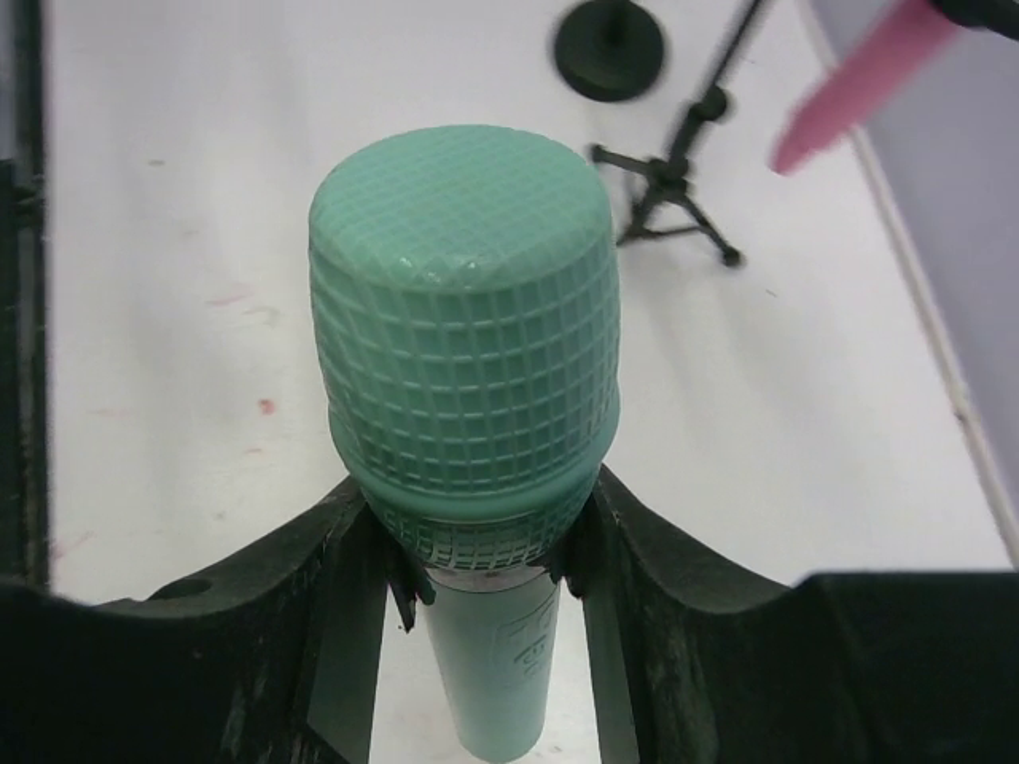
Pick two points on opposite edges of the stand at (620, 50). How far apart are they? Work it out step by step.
True span ≈ 10.0 cm
Edges: (554, 50), (663, 50)
Span in pixels = 663 − 554 = 109 px
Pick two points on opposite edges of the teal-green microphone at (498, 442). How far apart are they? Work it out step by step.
True span ≈ 4.4 cm
Edges: (339, 448), (612, 439)
Span in pixels = √((612 − 339)² + (448 − 439)²) = 273 px
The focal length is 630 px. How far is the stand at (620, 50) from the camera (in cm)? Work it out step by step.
Distance = focal length × true span / span in pixels = 630 × 10.0 / 109 = 57.8 cm
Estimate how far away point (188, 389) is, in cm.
47.6
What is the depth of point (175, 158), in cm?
52.6
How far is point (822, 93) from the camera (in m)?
0.338
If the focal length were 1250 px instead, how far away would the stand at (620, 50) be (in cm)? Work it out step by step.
Distance = focal length × true span / span in pixels = 1250 × 10.0 / 109 = 114.7 cm
